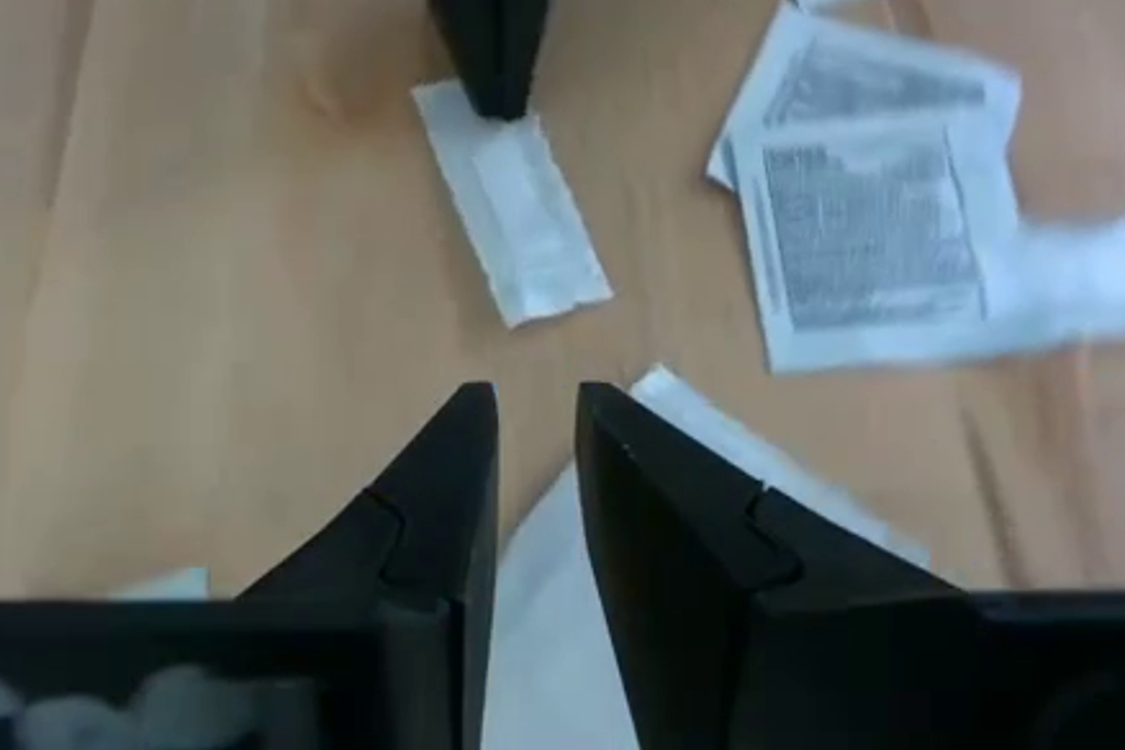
the small oblong packet at pixel x=512, y=206 aperture needed	2.2 centimetres
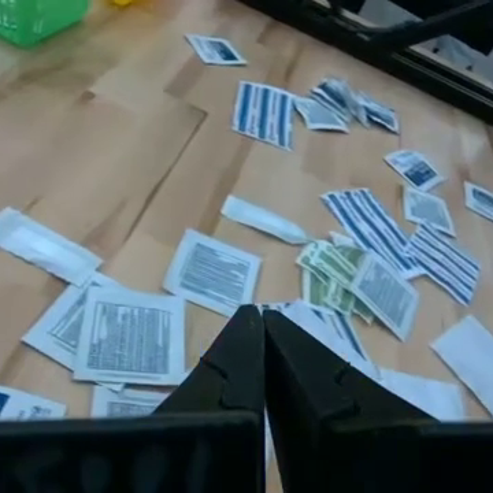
the scatter at pixel x=132, y=333 aperture needed	5.0 centimetres
